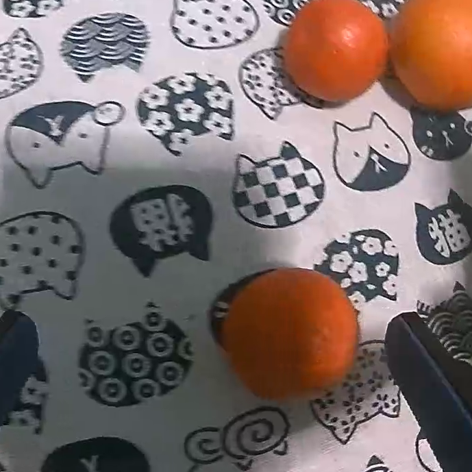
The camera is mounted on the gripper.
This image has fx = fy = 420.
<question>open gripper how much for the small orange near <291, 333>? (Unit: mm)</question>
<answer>41</answer>
